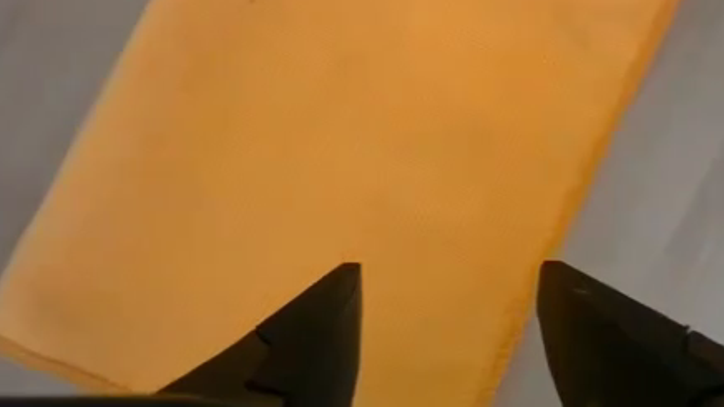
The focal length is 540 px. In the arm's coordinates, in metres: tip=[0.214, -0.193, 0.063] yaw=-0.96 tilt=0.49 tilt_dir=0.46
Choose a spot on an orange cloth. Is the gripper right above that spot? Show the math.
Orange cloth: at (391, 50)
Where the gripper would land: (409, 282)
Offset right in the image ≈ -0.006 m
Offset up in the image ≈ 0.079 m
Image right, in the arm's axes = (cos(yaw), sin(yaw)) = (cos(-0.96), sin(-0.96)) = (0.574, -0.819)
Image up, in the arm's axes = (-sin(yaw), cos(yaw)) = (0.819, 0.574)
Move = offset right * image right + offset up * image up = -0.006 * (0.574, -0.819) + 0.079 * (0.819, 0.574) = (0.061, 0.050) m
Target = tip + move = (0.214, -0.193) + (0.061, 0.050) = (0.275, -0.143) m
Length of the move = sqrt(0.061^2 + 0.050^2) = 0.079 m
Lined up (within 0.02 m)? 0.079 >= 0.02, so no
